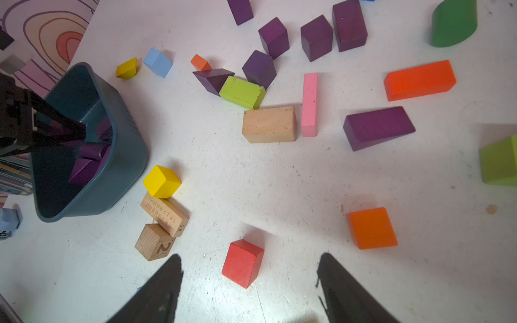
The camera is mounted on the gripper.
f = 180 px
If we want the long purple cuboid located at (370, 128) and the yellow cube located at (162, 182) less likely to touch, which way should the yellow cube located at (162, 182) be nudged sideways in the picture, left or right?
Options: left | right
left
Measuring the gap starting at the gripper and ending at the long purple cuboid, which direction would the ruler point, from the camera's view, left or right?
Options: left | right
right
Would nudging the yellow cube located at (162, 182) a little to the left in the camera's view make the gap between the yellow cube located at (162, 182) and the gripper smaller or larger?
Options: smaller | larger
larger
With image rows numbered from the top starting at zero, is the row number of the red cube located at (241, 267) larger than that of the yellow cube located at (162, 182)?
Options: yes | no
yes
